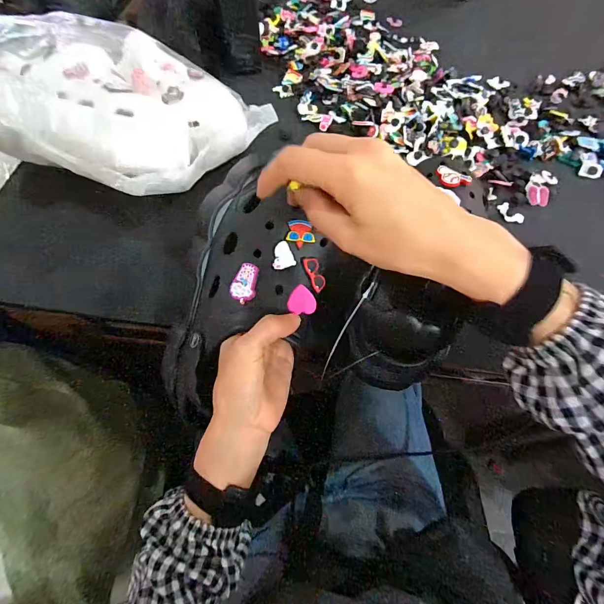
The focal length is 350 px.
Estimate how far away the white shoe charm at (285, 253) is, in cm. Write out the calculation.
Endpoints: (282, 240), (282, 270)
Actual size ≈ 2.5 cm
Size in pixels = 270 − 240 = 30 px
Distance from the camera = focal length × actual size / size in pixels = 350 × 2.5 / 30 = 29.2 cm
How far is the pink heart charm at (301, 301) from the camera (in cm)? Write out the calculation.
Endpoints: (300, 284), (300, 315)
Actual size ≈ 2.7 cm
Size in pixels = 315 − 284 = 31 px
Distance from the camera = focal length × actual size / size in pixels = 350 × 2.7 / 31 = 30.5 cm
